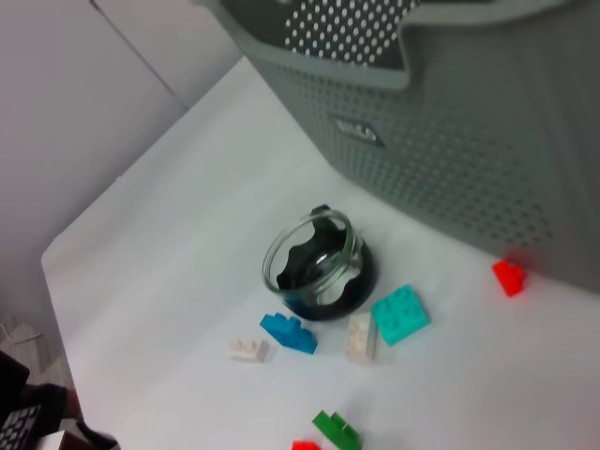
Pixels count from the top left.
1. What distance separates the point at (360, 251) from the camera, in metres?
0.402 metres
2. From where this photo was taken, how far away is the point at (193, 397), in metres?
0.450 metres
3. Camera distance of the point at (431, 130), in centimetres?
28.4 centimetres
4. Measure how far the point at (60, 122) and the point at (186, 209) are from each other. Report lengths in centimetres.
28.1 centimetres
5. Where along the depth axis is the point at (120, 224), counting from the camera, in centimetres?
72.1 centimetres
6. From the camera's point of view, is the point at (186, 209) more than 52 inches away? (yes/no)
no
